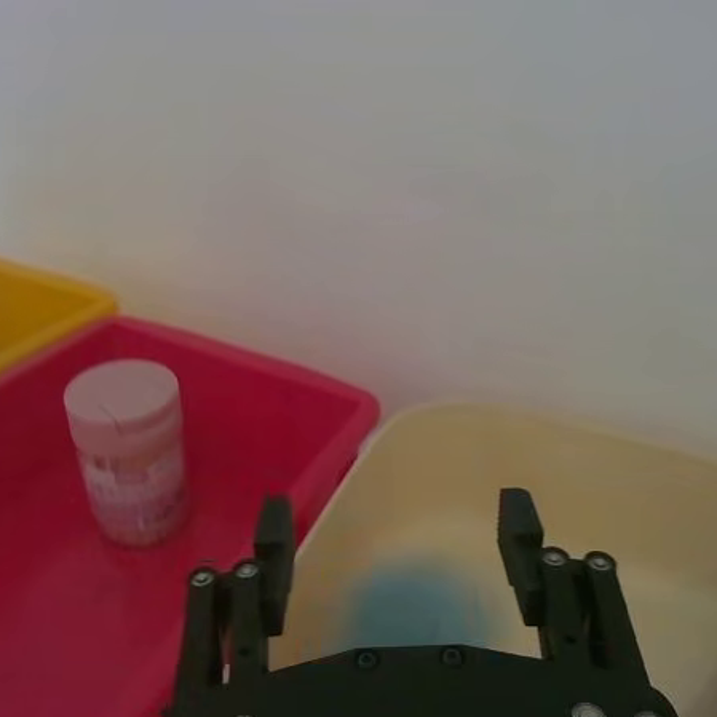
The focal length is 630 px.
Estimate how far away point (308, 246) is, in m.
0.370
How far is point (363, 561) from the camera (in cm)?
29.8
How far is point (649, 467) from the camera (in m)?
0.294
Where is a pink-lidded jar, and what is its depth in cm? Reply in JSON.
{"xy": [122, 403], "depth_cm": 27.4}
